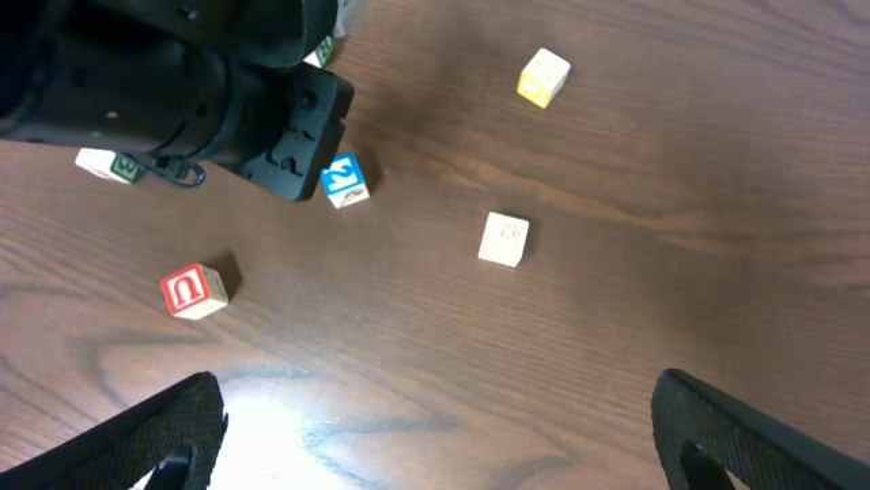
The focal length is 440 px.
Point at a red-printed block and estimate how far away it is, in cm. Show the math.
Location: (195, 291)
Opposite edges: (183, 270), (204, 315)
Size in the image = √((204 − 183)² + (315 − 270)²) = 50 px
Physical size ≈ 3.8 cm
Distance = focal length × physical size / size in the image = 440 × 3.8 / 50 = 33.4 cm
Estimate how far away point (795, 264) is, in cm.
34.1
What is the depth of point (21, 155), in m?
0.390
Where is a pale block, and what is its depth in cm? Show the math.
Location: (506, 232)
Opposite edges: (498, 261), (509, 216)
Size in the image = √((509 − 498)² + (261 − 216)²) = 46 px
Physical size ≈ 3.4 cm
Distance = focal length × physical size / size in the image = 440 × 3.4 / 46 = 32.5 cm
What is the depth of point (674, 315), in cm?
33.4
